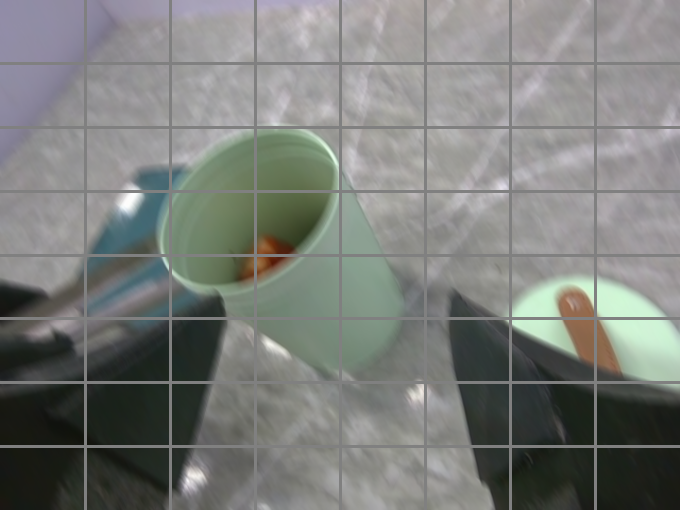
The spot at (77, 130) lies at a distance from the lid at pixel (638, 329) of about 28.9 in.
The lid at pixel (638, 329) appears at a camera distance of 9.9 in.
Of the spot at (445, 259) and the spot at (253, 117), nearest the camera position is the spot at (445, 259).
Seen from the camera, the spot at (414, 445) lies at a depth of 11.1 in.
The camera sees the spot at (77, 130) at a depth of 24.6 in.
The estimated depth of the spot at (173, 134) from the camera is 21.3 in.
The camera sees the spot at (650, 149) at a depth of 12.9 in.
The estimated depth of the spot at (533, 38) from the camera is 16.7 in.
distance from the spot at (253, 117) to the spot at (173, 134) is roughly 4.7 in
